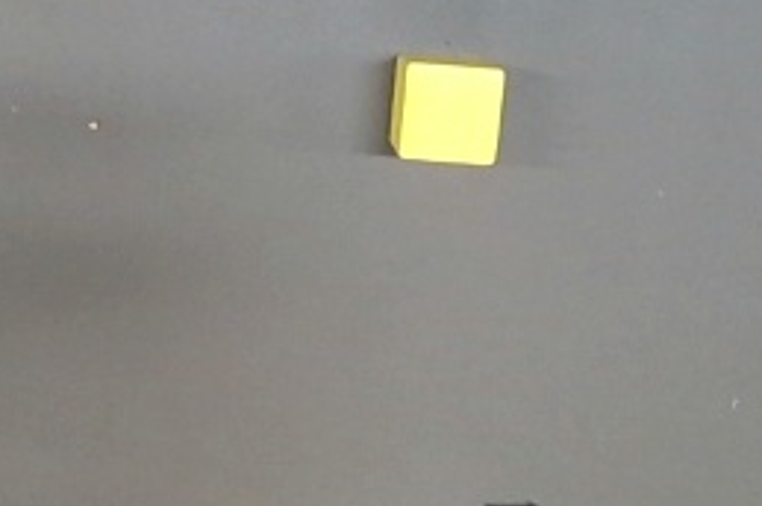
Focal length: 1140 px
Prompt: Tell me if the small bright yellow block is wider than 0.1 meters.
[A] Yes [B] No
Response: [B]

